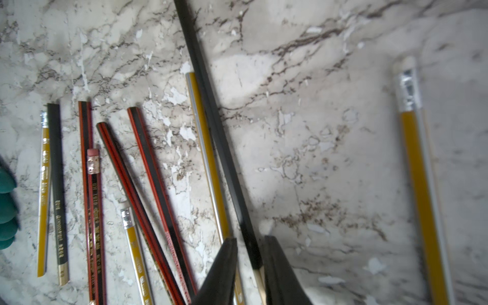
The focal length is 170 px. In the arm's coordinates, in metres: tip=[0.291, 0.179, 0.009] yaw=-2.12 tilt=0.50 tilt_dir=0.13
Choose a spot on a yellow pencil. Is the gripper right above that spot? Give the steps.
Yellow pencil: at (410, 108)
Going straight down, the gripper lands at: (248, 245)
Error right in the image ≈ 0.068 m
Error up in the image ≈ 0.069 m
Image right, in the arm's axes = (cos(yaw), sin(yaw)) = (cos(-2.12), sin(-2.12)) = (-0.522, -0.853)
Image up, in the arm's axes = (-sin(yaw), cos(yaw)) = (0.853, -0.522)
Move = error right × image right + error up × image up = 0.068 × (-0.522, -0.853) + 0.069 × (0.853, -0.522) = (0.023, -0.094) m
Goal = tip + move = (0.291, 0.179) + (0.023, -0.094) = (0.314, 0.085) m
Distance to move = √(0.023² + (-0.094)²) = 0.097 m
Lined up (within 0.02 m)? 0.097 ≥ 0.02, so no
